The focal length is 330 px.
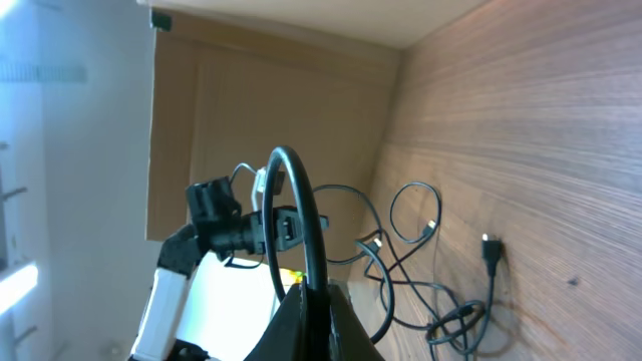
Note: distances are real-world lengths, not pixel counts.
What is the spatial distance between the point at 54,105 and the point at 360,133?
103.31 inches

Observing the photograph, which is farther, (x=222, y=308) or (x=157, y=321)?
(x=222, y=308)

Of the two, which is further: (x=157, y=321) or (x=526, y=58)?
(x=157, y=321)

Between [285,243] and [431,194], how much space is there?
29.1 centimetres

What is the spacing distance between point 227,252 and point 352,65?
0.706 meters

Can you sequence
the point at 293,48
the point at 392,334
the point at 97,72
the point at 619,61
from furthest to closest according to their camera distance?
the point at 97,72, the point at 293,48, the point at 392,334, the point at 619,61

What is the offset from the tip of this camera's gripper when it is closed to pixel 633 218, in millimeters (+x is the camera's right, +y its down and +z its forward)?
(239, -6, 149)

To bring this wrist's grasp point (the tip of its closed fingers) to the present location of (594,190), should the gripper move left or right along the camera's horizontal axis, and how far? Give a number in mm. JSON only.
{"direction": "right", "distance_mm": 240}

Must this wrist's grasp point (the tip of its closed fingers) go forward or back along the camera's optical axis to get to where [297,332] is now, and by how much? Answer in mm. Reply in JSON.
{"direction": "back", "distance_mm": 30}

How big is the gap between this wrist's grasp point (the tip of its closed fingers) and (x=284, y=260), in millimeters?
1035

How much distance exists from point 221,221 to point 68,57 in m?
2.714

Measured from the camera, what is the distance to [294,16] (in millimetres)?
874

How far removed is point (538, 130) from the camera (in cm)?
35.8

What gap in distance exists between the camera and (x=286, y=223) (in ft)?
1.580

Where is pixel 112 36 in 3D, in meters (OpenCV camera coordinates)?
(-1.506, -1.053, 2.369)

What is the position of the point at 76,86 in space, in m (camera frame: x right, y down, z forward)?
(-1.830, -0.707, 2.445)

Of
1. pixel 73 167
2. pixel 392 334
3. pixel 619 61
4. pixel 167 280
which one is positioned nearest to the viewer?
pixel 619 61

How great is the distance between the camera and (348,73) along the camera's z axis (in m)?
0.997

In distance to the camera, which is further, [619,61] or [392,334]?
[392,334]

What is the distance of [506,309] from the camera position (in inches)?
14.00

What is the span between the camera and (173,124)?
1027 mm

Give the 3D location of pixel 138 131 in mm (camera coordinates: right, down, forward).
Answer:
(-1400, -375, 2534)

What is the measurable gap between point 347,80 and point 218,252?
685 millimetres

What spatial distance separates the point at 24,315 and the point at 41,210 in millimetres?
911

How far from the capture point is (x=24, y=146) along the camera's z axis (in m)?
2.458

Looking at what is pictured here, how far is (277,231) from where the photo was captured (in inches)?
19.12

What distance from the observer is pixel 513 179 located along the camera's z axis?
1.260 ft
